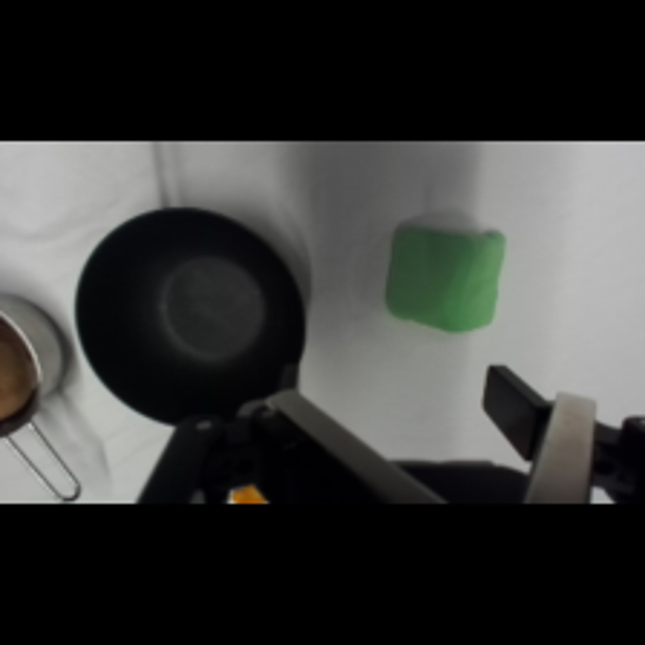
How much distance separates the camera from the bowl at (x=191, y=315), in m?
0.321 metres
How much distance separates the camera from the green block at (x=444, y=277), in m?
0.280 metres
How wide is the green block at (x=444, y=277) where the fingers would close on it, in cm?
8.8 centimetres
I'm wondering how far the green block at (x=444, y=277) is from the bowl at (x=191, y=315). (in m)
0.225 metres
